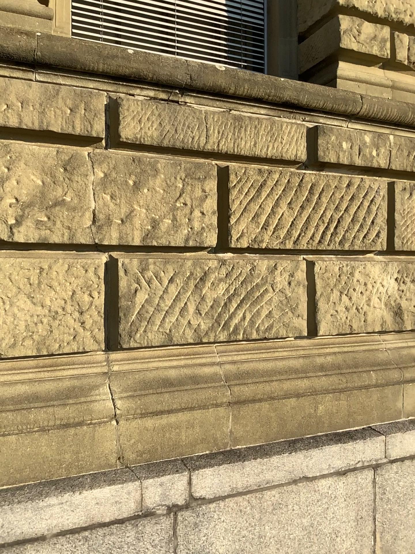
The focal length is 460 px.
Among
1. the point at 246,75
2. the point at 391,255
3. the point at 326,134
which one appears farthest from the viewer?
the point at 391,255

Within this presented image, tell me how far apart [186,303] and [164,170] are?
0.68m

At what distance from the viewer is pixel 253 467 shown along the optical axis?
223cm

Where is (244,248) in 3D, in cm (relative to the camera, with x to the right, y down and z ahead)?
(21, -12, 255)

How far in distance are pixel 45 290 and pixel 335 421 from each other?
5.71ft

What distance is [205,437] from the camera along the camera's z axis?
2.29m

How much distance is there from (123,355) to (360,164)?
1.80 m

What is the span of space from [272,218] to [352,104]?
0.90 m

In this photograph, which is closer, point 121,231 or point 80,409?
point 80,409

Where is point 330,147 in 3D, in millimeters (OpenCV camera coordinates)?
(734, -731, 2717)

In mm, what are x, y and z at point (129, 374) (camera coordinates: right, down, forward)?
(-378, 507, 2254)

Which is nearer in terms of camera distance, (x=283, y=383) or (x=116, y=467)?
(x=116, y=467)

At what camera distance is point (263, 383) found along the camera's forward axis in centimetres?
247

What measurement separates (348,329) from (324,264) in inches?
17.4

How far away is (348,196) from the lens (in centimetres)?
276

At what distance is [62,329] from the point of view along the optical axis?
6.95 ft

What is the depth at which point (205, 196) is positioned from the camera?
7.86 ft

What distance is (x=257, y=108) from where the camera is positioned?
8.35 feet

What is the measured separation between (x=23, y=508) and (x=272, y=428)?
4.09ft

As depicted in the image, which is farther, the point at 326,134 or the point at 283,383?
the point at 326,134

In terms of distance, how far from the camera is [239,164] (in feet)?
8.14

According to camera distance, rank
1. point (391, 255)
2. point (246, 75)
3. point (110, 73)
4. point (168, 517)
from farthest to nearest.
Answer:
1. point (391, 255)
2. point (246, 75)
3. point (110, 73)
4. point (168, 517)

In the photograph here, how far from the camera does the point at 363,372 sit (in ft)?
8.98
